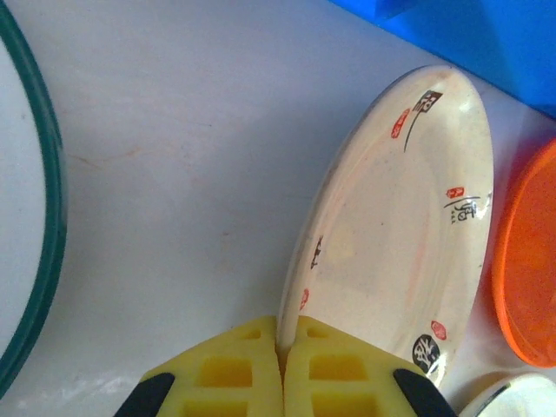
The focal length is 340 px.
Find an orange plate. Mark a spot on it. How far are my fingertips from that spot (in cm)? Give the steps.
Where the fingertips would meet: pixel (284, 335), depth: about 9.4 cm
Orange plate: pixel (524, 265), depth: about 21.7 cm
Ahead = object depth - fingertip depth = 21.7 - 9.4 = 12.3 cm
Right of the fingertips: about 15.6 cm
Down from the fingertips: about 0.2 cm
Total distance = sqrt(ahead^2 + right^2 + down^2) = sqrt(12.3^2 + 15.6^2 + 0.2^2) = 19.9 cm
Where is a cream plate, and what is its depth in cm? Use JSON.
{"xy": [387, 264], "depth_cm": 15.5}
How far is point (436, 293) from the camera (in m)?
0.17
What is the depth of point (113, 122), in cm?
10.5
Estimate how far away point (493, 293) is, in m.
0.19
